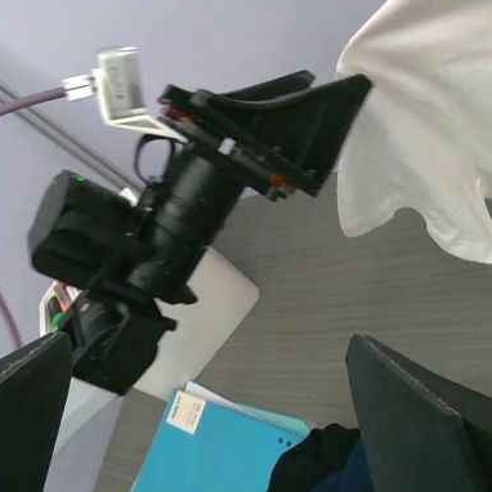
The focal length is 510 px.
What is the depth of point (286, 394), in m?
0.770
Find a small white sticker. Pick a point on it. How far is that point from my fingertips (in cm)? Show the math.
Where the fingertips would meet: at (206, 338), depth ≈ 14.9 cm
Small white sticker: at (186, 407), depth ≈ 86.9 cm
Forward = object depth - fingertip depth = 86.9 - 14.9 = 72.0 cm
Right of the fingertips ≈ -4.8 cm
Down from the fingertips ≈ 20.6 cm
Distance = sqrt(forward^2 + right^2 + down^2) = sqrt(72.0^2 + (-4.8)^2 + 20.6^2) = 75.0 cm
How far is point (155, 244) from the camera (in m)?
0.343
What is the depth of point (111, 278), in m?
0.344
